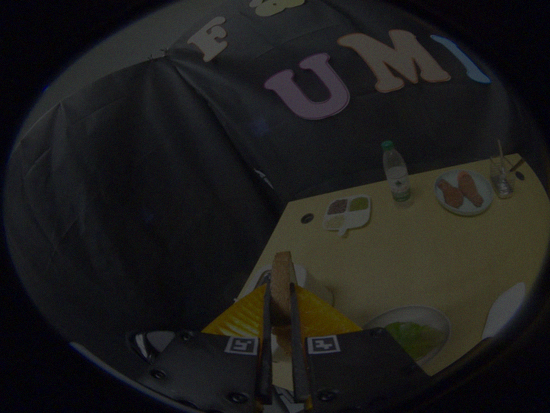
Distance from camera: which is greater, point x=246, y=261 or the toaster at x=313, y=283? point x=246, y=261
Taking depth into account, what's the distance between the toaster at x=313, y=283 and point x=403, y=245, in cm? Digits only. 27.2
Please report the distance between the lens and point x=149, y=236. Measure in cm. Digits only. 57.7
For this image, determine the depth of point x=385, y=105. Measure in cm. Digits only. 52.0
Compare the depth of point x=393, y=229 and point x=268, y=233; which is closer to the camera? point x=393, y=229
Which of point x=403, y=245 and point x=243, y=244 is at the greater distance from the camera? point x=243, y=244
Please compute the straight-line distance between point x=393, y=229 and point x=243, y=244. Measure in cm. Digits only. 64.2
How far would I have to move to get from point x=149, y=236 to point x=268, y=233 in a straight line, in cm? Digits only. 57.4
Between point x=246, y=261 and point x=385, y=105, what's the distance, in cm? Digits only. 98.5
